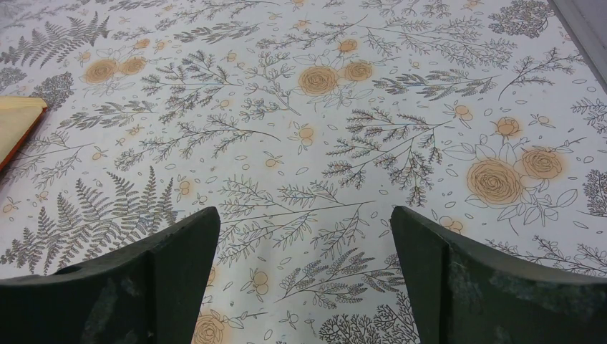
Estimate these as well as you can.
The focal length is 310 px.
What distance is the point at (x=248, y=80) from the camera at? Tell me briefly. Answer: About 32.2cm.
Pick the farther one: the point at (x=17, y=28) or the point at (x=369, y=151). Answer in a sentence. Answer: The point at (x=17, y=28) is farther.
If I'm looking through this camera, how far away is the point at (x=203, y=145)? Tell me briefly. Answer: Looks like 28.9cm.
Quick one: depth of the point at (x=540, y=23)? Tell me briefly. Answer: 30.8cm from the camera.
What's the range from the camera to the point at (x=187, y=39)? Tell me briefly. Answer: 36.9cm or so.
